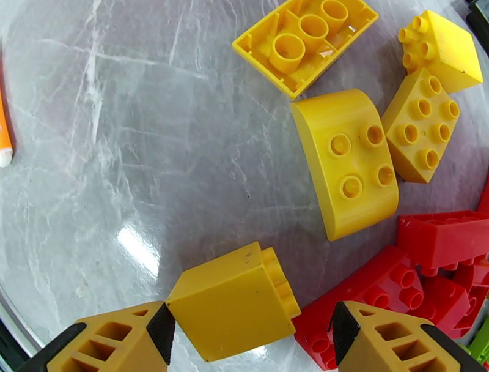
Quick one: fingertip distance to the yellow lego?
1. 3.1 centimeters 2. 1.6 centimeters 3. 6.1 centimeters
2
